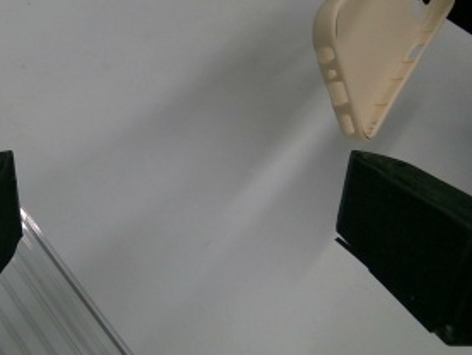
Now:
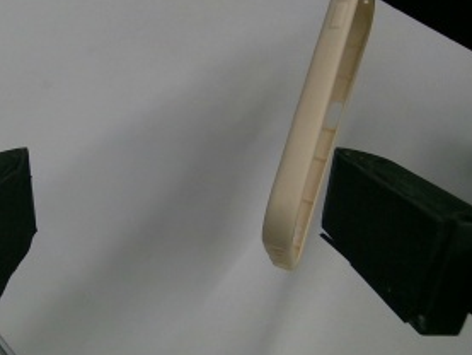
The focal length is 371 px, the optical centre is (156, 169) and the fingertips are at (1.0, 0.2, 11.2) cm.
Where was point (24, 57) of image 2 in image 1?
[82, 36]
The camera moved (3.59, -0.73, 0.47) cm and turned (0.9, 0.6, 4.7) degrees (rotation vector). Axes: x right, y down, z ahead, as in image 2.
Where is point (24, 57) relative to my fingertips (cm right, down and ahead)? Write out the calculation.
Same point in image 1: (82, 36)
Lens distortion: small
Corrected for the turn = (82, 36) rotated by (-0.9, -0.6, -4.7) degrees = (68, 49)
Disparity in x = 68 - 24 = 44 px
Pixels from centre = 68 - 156 = -88 px
Depth = (focal length · move right - pixels from centre · move ahead) / disparity = (371 · 3.59 - (-88) · 0.47) / 44 = (1331.89 - (-41.36)) / 44 = 1373.25 / 44 = 31.2 cm
Right of the camera = (x - centre x) · depth / focal length = (24 - 156) · 31.2 / 371 = -11.1 cm
Down from the camera = (y - centre y) · depth / focal length = (57 - 169) · 31.2 / 371 = -9.4 cm
From the fingertips = (right, down, depth) - fingertips = (-11.1, -9.4, 31.2) - (1.0, 0.2, 11.2) = (-12.1, -9.6, 20.0) cm
Would the fingertips close on that exact spot? no
